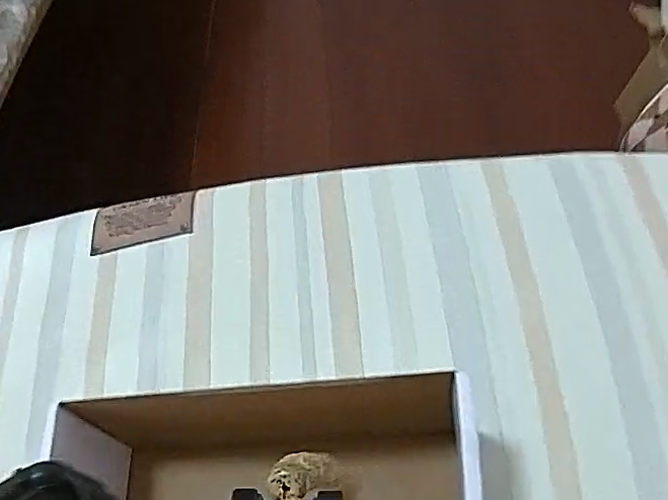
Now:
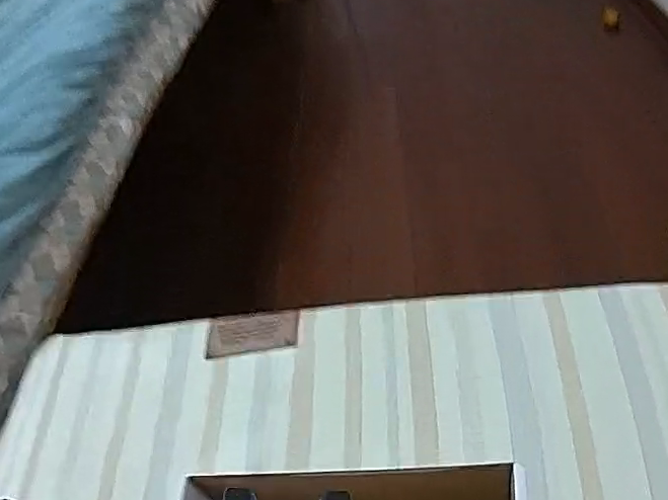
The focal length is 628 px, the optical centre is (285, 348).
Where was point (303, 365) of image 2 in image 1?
[200, 255]
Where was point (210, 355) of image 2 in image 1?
[96, 250]
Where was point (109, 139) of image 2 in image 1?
[0, 26]
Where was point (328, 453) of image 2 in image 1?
[231, 358]
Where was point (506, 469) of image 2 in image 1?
[447, 378]
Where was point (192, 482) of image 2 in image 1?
[69, 405]
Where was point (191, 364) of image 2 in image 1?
[75, 262]
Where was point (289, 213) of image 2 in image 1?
[203, 93]
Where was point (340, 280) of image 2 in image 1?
[258, 161]
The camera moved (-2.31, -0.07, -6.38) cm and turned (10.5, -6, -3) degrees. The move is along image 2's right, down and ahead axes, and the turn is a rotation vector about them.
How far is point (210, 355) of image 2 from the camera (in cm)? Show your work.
In image 1: (96, 250)
Lens distortion: too large to triangulate
Depth ≈ 48.1 cm
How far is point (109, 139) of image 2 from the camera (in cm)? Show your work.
In image 1: (0, 26)
Lens distortion: too large to triangulate
Depth ≈ 82.4 cm
